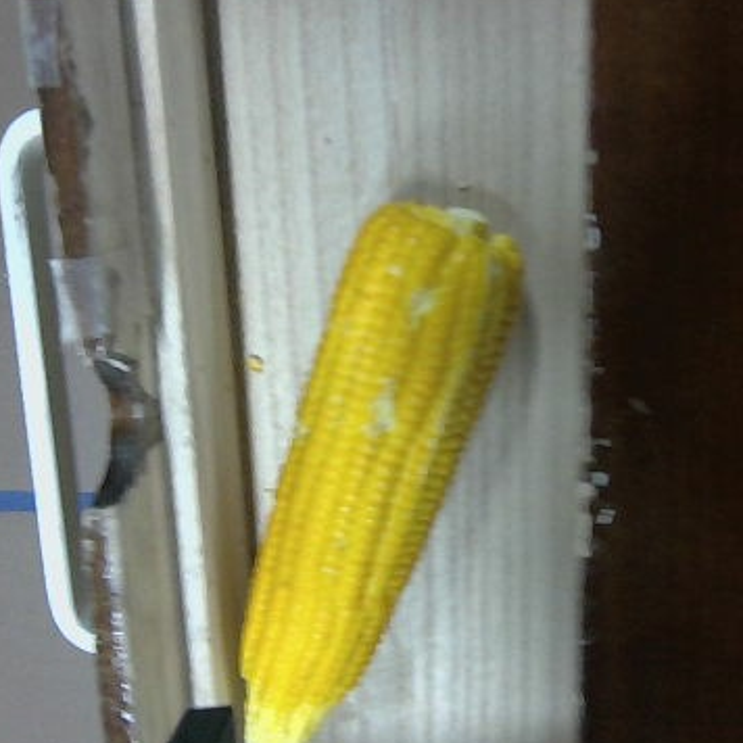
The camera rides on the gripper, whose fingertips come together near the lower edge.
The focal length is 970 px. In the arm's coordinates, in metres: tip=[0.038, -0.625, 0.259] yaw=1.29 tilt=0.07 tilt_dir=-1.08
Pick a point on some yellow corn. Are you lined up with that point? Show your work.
Yellow corn: at (424, 314)
Where the gripper would land: (514, 478)
Offset right in the picture ~ -0.023 m
Offset up in the picture ~ 0.058 m
Picture right, in the arm's axes = (cos(yaw), sin(yaw)) = (cos(1.29), sin(1.29)) = (0.277, 0.961)
Picture up, in the arm's axes = (-sin(yaw), cos(yaw)) = (-0.961, 0.277)
Move = offset right * picture right + offset up * picture up = -0.023 * (0.277, 0.961) + 0.058 * (-0.961, 0.277) = (-0.062, -0.006) m
Target = tip + move = (0.038, -0.625) + (-0.062, -0.006) = (-0.024, -0.631) m
Distance to move = sqrt((-0.062)**2 + (-0.006)**2) = 0.062 m
Lined up (within 0.02 m)? 0.062 >= 0.02, so no
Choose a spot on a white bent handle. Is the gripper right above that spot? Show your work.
White bent handle: at (19, 168)
Where the gripper would land: (514, 478)
Offset right in the picture ~ -0.138 m
Offset up in the picture ~ 0.100 m
Picture right, in the arm's axes = (cos(yaw), sin(yaw)) = (cos(1.29), sin(1.29)) = (0.277, 0.961)
Picture up, in the arm's axes = (-sin(yaw), cos(yaw)) = (-0.961, 0.277)
Move = offset right * picture right + offset up * picture up = -0.138 * (0.277, 0.961) + 0.100 * (-0.961, 0.277) = (-0.134, -0.105) m
Target = tip + move = (0.038, -0.625) + (-0.134, -0.105) = (-0.096, -0.730) m
Distance to move = sqrt((-0.134)**2 + (-0.105)**2) = 0.170 m
Lined up (within 0.02 m)? 0.170 >= 0.02, so no
